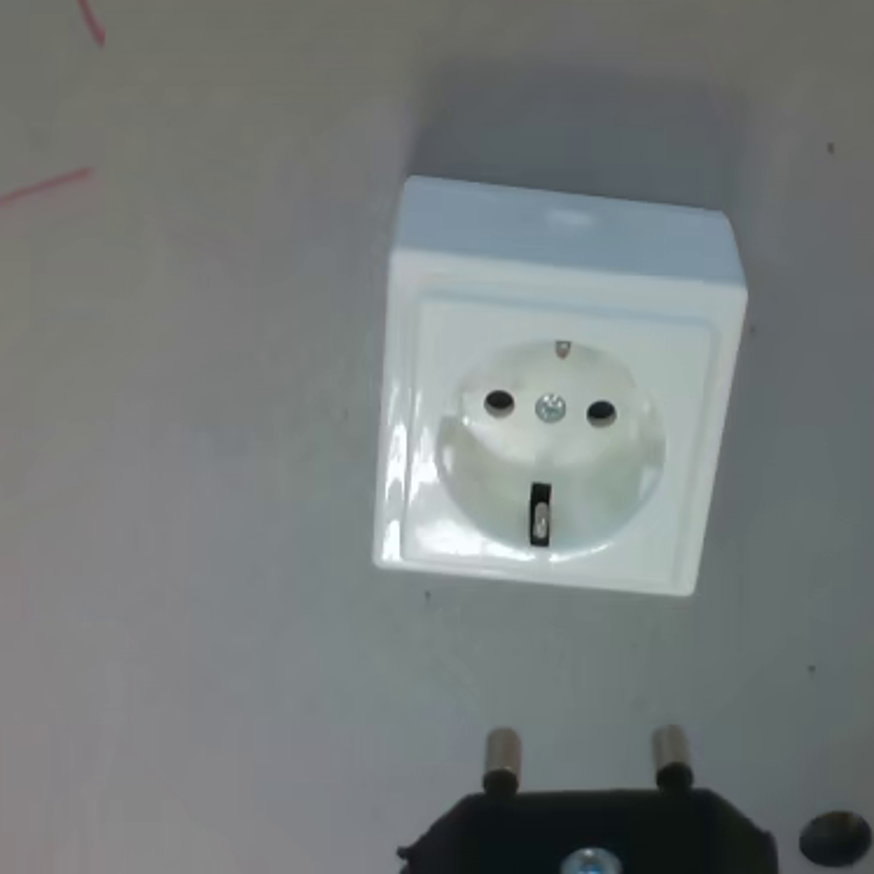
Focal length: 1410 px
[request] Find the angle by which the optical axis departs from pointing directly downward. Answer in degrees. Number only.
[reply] 24
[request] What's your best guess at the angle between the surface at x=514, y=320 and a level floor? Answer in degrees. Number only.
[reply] 4
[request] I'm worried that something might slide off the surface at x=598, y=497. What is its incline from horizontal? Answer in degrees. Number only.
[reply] 61
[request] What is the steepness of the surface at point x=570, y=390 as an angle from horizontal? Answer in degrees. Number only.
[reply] 19
